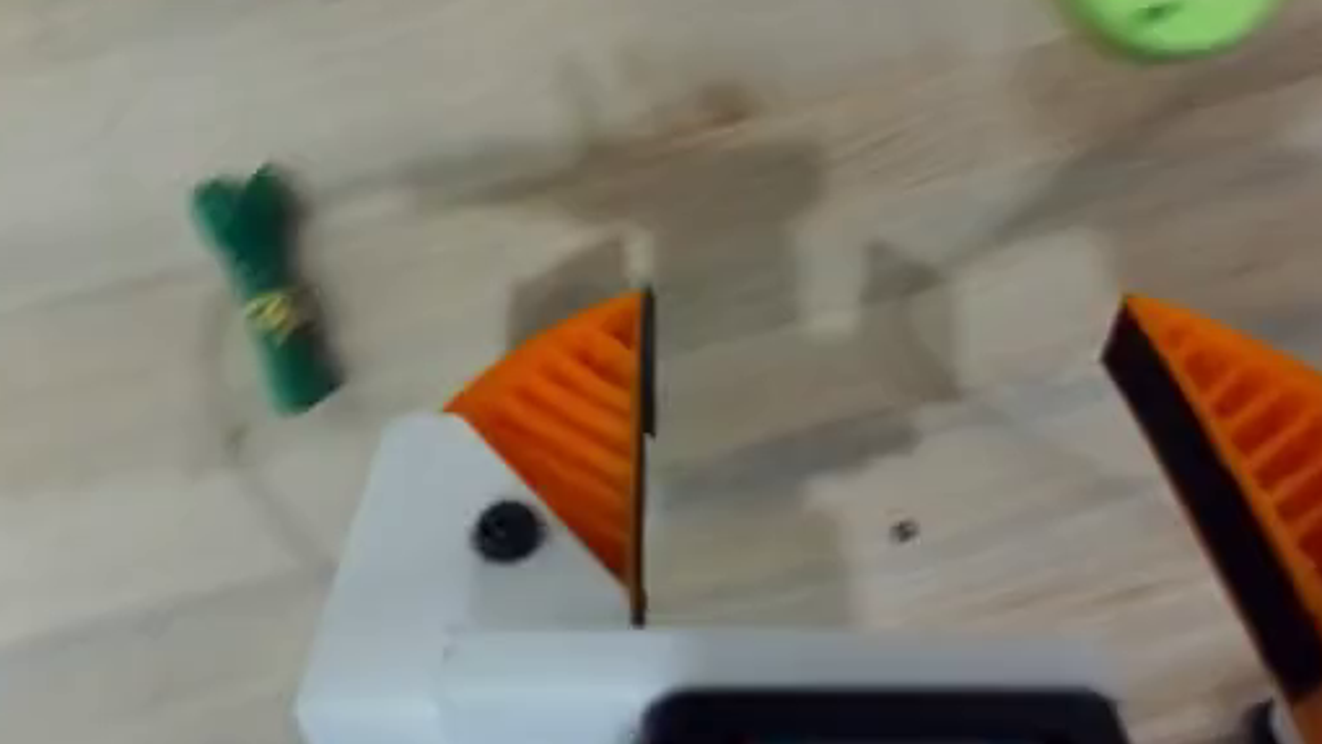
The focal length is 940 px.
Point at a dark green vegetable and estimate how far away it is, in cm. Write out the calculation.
Location: (263, 289)
Opposite edges: (235, 178), (310, 404)
Size in pixels = sqrt((310 - 235)^2 + (404 - 178)^2) = 238 px
Physical size ≈ 9.6 cm
Depth = focal length * physical size / size in pixels = 940 * 9.6 / 238 = 37.9 cm
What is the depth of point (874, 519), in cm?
41.7
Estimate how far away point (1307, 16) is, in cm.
42.6
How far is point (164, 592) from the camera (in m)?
0.40
